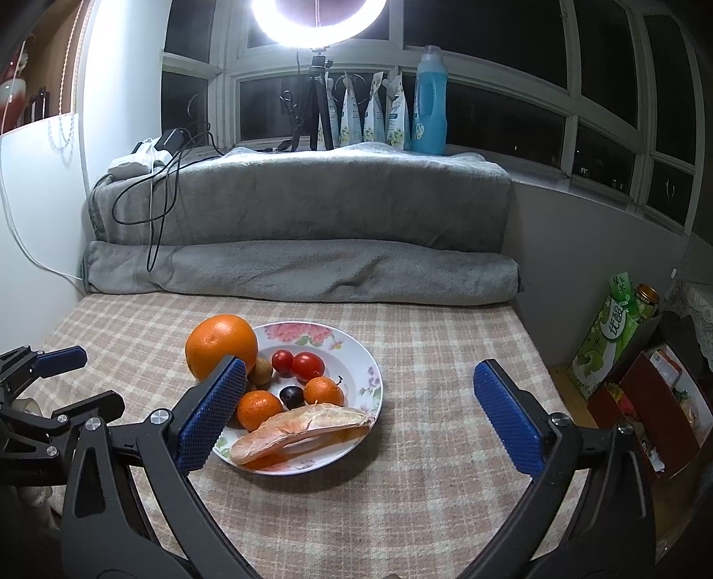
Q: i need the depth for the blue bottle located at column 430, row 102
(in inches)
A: I'd estimate 21.4in.
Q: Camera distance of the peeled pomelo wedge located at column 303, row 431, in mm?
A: The camera is 171mm from the peeled pomelo wedge located at column 303, row 431.
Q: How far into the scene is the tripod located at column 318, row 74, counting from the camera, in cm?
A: Somewhere near 40.3cm.
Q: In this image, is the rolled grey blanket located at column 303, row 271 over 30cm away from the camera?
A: Yes.
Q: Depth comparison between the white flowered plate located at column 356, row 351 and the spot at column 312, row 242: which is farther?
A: The spot at column 312, row 242 is further away.
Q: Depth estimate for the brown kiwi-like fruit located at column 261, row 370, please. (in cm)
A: Roughly 24.6cm from the viewpoint.
